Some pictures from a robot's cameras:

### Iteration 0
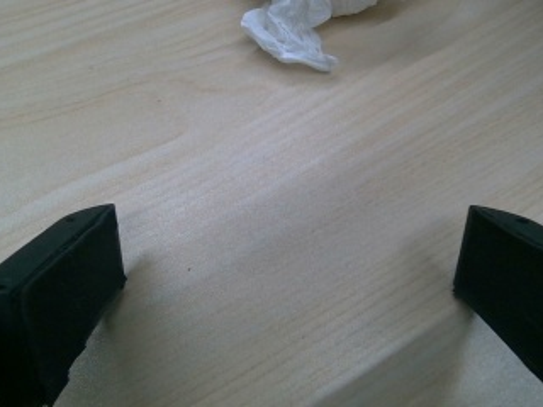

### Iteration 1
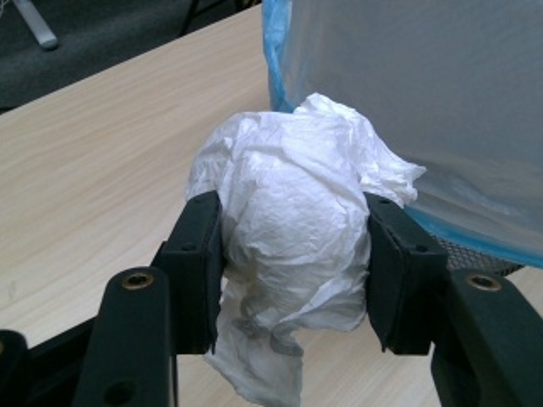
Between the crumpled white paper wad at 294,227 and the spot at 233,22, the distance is 0.540 m.
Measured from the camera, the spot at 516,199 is 0.171 m away.
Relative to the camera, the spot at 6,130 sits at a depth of 0.398 m.
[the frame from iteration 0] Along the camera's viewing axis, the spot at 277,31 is 0.126 m out.
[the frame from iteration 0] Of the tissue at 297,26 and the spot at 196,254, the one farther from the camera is the tissue at 297,26.
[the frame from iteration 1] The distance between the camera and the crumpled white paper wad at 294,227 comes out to 0.087 m.
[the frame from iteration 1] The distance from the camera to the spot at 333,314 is 0.093 m.
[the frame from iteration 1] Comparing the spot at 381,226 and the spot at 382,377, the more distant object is the spot at 382,377.
